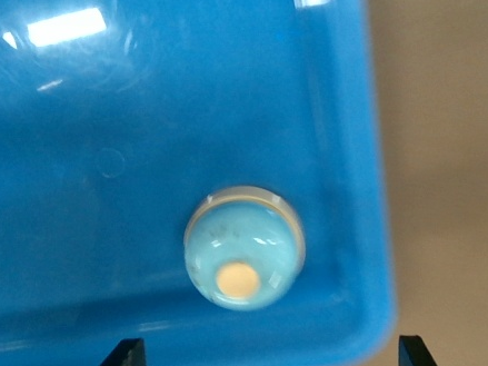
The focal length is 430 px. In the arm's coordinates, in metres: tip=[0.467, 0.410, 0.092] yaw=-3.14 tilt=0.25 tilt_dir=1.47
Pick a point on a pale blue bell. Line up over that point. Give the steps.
Pale blue bell: pixel (244, 249)
Spot straight below the gripper: (280, 266)
Error right in the picture: about -0.018 m
Error up in the picture: about 0.011 m
Picture right, in the arm's axes = (cos(yaw), sin(yaw)) = (cos(-3.14), sin(-3.14)) = (-1.000, -0.002)
Picture up, in the arm's axes = (-sin(yaw), cos(yaw)) = (0.002, -1.000)
Move = error right * picture right + error up * picture up = -0.018 * (-1.000, -0.002) + 0.011 * (0.002, -1.000) = (0.018, -0.011) m
Target = tip + move = (0.467, 0.410) + (0.018, -0.011) = (0.485, 0.399) m
Distance to move = sqrt(0.018^2 + (-0.011)^2) = 0.021 m
Lined up before the move (within 0.02 m)? 0.021 >= 0.02, so no
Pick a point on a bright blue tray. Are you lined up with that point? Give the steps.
Bright blue tray: pixel (77, 120)
Spot straight below the gripper: (280, 266)
Error right in the picture: about -0.108 m
Error up in the picture: about 0.069 m
Picture right, in the arm's axes = (cos(yaw), sin(yaw)) = (cos(-3.14), sin(-3.14)) = (-1.000, -0.002)
Picture up, in the arm's axes = (-sin(yaw), cos(yaw)) = (0.002, -1.000)
Move = error right * picture right + error up * picture up = -0.108 * (-1.000, -0.002) + 0.069 * (0.002, -1.000) = (0.108, -0.069) m
Target = tip + move = (0.467, 0.410) + (0.108, -0.069) = (0.575, 0.341) m
Distance to move = sqrt(0.108^2 + (-0.069)^2) = 0.128 m
Lined up (within 0.02 m)? 0.128 >= 0.02, so no
